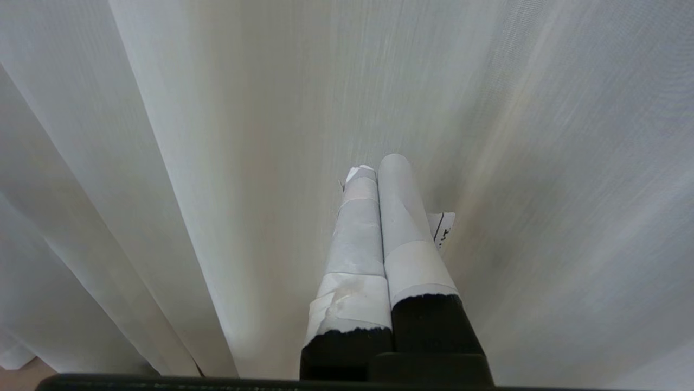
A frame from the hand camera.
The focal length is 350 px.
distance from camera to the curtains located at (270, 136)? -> 21.7 cm.
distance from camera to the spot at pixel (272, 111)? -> 20.6 cm.
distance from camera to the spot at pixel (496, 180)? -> 23.3 cm.
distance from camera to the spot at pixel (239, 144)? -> 21.7 cm.
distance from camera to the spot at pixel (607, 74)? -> 17.4 cm.
